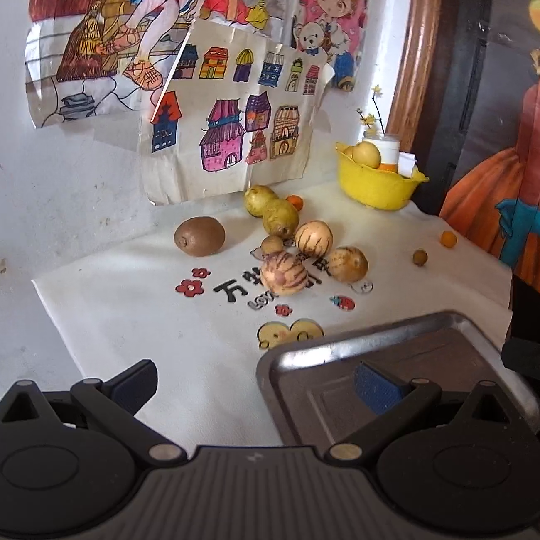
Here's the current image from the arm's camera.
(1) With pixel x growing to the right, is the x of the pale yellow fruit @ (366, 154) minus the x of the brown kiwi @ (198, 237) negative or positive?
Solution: positive
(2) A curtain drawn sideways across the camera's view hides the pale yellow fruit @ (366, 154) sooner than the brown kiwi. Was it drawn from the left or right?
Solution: right
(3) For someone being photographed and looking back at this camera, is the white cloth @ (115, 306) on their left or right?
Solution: right
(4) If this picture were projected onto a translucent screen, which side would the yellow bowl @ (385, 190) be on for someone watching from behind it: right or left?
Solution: left
